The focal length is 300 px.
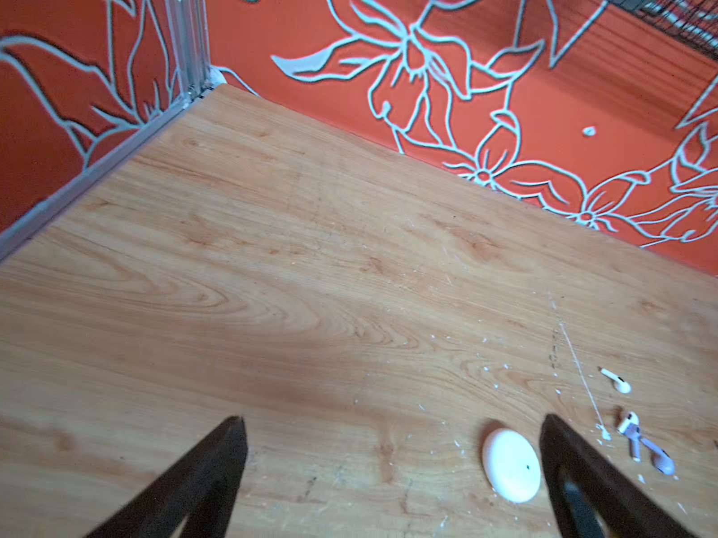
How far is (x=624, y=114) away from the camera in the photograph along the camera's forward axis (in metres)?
0.425

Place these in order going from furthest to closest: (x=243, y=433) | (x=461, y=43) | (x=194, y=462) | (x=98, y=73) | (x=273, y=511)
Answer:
(x=461, y=43) → (x=98, y=73) → (x=273, y=511) → (x=243, y=433) → (x=194, y=462)

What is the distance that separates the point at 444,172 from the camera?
510 mm

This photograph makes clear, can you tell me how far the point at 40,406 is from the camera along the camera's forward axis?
8.70 inches

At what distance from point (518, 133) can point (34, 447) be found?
62.5 centimetres

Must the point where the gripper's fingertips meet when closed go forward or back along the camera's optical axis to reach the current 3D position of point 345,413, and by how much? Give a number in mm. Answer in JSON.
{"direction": "forward", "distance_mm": 162}

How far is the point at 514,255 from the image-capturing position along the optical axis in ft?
1.415

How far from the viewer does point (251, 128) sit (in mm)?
443

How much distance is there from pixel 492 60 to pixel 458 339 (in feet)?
1.246

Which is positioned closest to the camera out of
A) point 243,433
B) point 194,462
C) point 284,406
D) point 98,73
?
point 194,462

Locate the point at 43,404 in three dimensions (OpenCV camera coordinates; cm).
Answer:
(-20.2, 8.1, 22.2)

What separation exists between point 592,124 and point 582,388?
0.389 metres

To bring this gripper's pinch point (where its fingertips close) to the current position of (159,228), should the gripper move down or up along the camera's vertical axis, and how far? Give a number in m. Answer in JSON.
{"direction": "up", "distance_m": 0.085}

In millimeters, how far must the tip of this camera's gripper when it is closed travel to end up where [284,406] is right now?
177

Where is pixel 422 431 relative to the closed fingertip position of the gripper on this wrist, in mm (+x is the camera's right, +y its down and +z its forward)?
(47, 84, 167)

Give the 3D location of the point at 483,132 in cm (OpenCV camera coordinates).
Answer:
(21.4, -21.9, 49.0)

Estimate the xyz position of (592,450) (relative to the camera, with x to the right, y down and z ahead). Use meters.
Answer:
(0.060, 0.044, 0.073)

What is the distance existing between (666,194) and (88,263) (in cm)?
83.6

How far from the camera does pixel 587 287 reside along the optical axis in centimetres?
43.2

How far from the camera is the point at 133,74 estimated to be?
0.409 m

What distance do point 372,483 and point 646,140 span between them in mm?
618

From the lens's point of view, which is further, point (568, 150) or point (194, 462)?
point (568, 150)

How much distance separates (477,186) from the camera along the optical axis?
514 mm

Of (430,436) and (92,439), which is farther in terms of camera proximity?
(430,436)

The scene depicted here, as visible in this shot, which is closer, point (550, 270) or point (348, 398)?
point (348, 398)

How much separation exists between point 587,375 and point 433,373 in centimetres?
20.5

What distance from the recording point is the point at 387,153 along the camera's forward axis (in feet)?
1.632
